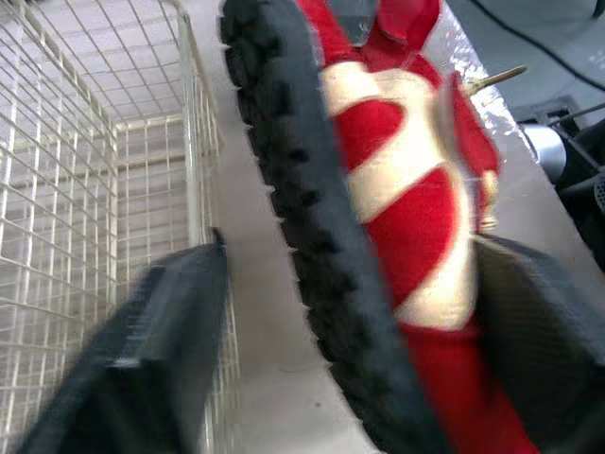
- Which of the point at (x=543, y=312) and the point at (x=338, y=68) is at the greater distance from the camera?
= point at (x=338, y=68)
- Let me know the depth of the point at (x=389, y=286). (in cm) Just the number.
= 7.9
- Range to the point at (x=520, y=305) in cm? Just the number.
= 7.3
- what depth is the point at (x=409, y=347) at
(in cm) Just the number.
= 7.6
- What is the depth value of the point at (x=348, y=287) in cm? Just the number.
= 7.7
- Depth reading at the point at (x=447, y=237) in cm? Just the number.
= 8.1
